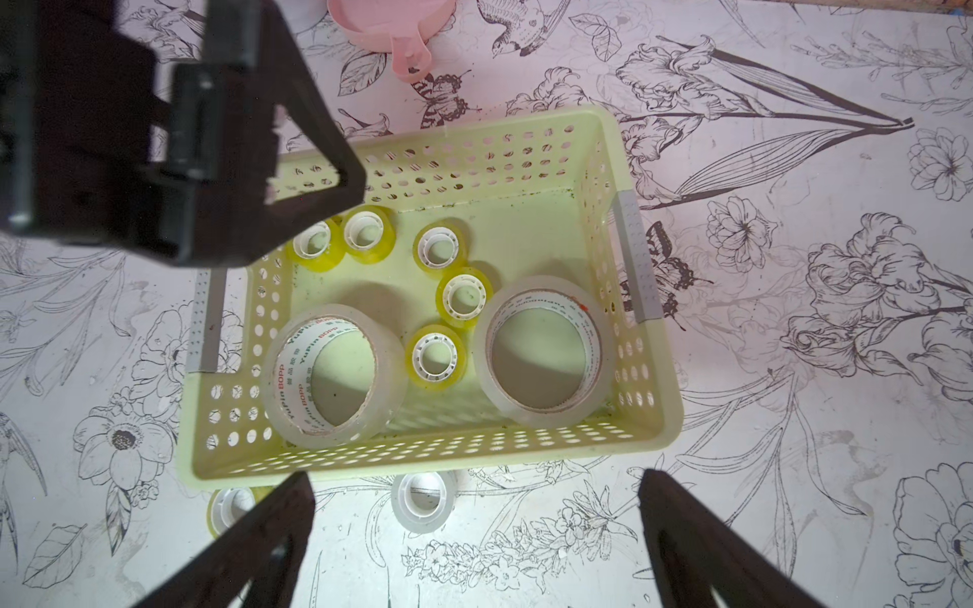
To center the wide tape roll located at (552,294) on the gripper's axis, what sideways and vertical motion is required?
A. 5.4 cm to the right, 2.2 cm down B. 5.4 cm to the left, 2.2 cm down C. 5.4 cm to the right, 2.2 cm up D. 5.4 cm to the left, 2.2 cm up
A
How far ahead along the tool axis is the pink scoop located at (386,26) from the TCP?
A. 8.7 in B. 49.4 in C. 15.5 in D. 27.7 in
C
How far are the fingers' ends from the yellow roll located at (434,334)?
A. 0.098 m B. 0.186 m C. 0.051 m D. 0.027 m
B
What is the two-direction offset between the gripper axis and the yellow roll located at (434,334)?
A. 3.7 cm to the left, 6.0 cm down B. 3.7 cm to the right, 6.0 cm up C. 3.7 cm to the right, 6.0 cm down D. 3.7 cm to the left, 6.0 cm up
A
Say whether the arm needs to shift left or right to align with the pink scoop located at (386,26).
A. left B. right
A
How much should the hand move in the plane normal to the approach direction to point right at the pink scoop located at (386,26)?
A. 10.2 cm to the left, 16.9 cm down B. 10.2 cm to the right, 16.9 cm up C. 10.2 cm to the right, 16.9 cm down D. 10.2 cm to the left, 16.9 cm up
D
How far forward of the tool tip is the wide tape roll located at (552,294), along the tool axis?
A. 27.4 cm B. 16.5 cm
B
